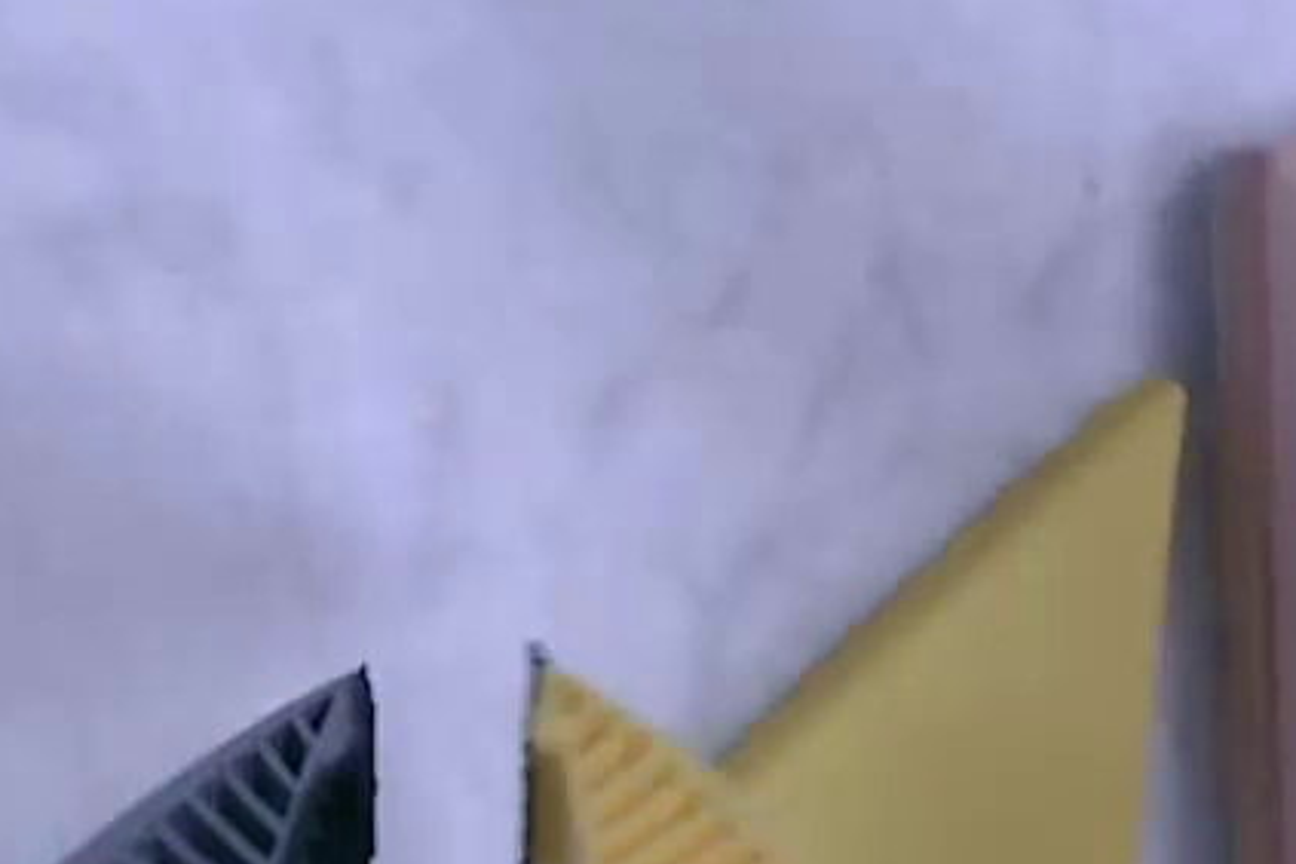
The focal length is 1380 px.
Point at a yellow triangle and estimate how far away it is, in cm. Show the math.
Location: (951, 767)
Edge pixels: (762, 725), (1143, 767)
Size in the image = √((1143 - 762)² + (767 - 725)²) = 383 px
Real size ≈ 3.8 cm
Distance from the camera = focal length · real size / size in the image = 1380 · 3.8 / 383 = 13.7 cm
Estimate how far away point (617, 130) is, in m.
0.14
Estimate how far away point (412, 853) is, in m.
0.15
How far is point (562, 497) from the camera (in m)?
0.14
